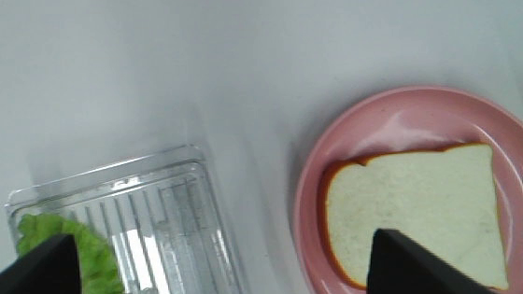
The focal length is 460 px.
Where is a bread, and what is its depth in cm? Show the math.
Location: (434, 196)
Edges: (322, 236), (497, 215)
Size in pixels = √((497 - 322)² + (236 - 215)²) = 176 px
True size ≈ 13.0 cm
Depth = focal length × true size / size in pixels = 460 × 13.0 / 176 = 34.0 cm
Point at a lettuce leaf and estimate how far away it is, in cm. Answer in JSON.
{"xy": [103, 289], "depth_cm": 34.2}
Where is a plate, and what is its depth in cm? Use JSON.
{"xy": [420, 117], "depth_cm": 36.4}
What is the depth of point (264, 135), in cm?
36.5
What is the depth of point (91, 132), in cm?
35.6
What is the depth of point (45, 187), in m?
0.35
